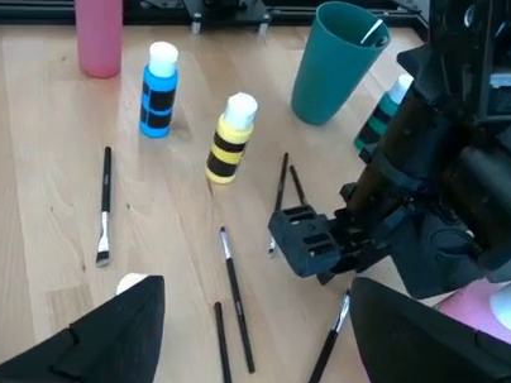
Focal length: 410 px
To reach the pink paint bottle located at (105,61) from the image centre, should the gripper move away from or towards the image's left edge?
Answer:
Towards.
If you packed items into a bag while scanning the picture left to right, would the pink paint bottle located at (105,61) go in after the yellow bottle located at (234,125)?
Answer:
No.
